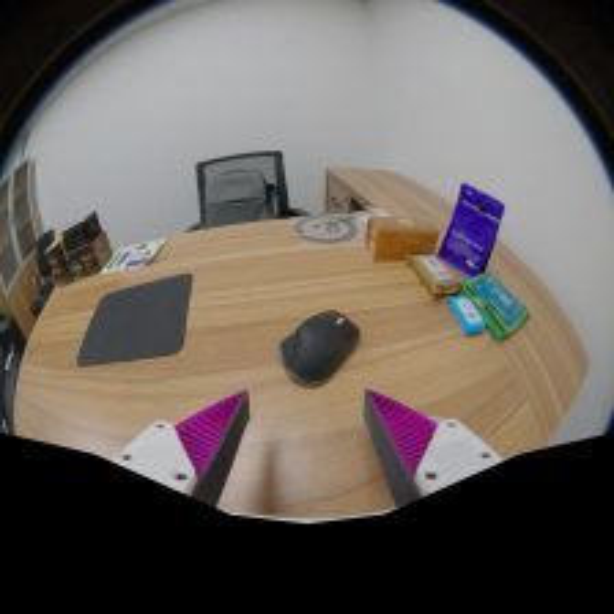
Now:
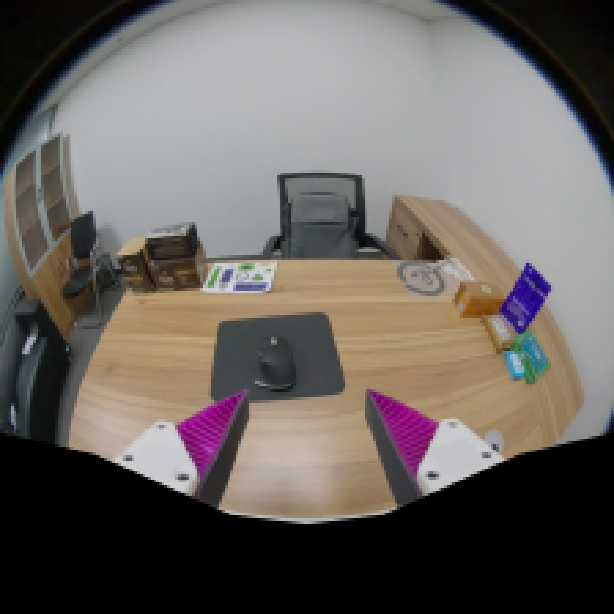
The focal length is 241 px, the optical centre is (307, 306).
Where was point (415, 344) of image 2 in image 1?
[292, 293]
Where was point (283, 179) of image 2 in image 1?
[201, 167]
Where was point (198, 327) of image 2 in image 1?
[87, 303]
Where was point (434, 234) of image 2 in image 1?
[360, 193]
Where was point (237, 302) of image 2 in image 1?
[122, 277]
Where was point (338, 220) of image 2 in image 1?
[253, 196]
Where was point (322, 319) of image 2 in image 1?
[187, 279]
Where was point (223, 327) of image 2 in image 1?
[103, 300]
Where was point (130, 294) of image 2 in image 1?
[57, 288]
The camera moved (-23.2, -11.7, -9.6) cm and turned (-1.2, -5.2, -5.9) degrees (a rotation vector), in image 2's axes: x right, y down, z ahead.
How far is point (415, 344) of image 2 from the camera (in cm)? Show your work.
Match in image 1: (292, 293)
Lens distortion: too large to triangulate
Depth ≈ 50.6 cm
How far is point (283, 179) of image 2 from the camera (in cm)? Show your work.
Match in image 1: (201, 167)
Lens distortion: too large to triangulate
Depth ≈ 103.6 cm
